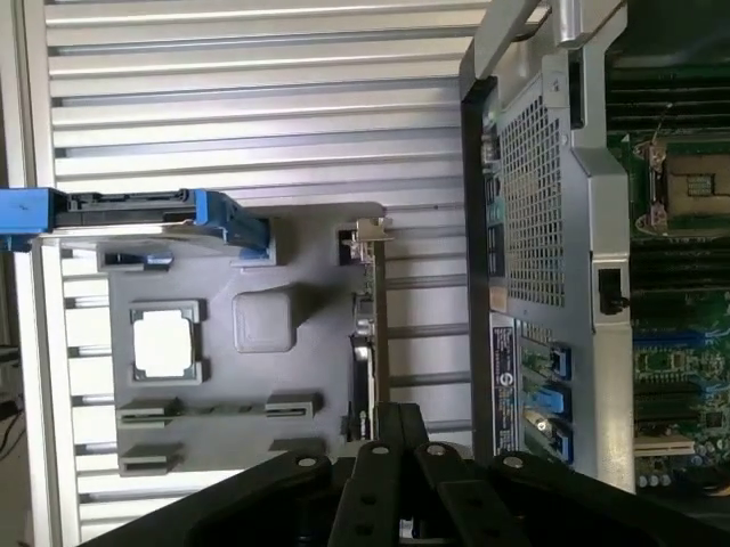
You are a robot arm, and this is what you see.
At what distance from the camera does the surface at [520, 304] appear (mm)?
279 millimetres
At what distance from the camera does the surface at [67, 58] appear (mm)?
352 millimetres
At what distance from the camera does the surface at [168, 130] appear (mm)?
355 millimetres
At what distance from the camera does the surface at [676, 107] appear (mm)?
337 millimetres
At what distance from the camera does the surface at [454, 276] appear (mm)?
359 millimetres
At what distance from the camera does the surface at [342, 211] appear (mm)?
352 millimetres
